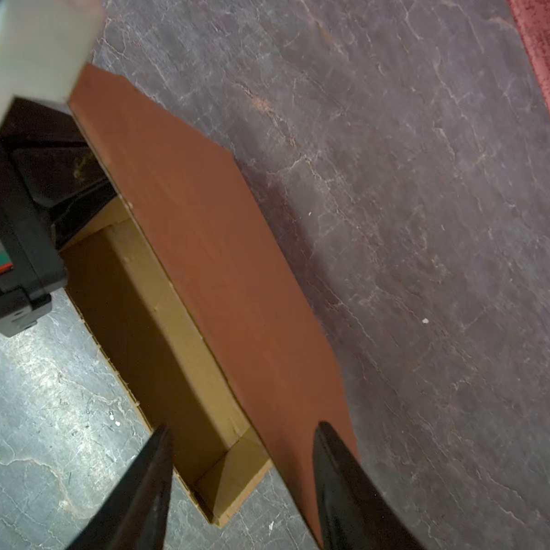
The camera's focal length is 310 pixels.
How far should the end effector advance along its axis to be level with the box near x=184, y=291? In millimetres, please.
19
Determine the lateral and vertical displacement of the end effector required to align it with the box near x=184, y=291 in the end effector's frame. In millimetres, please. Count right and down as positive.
[-15, -39]
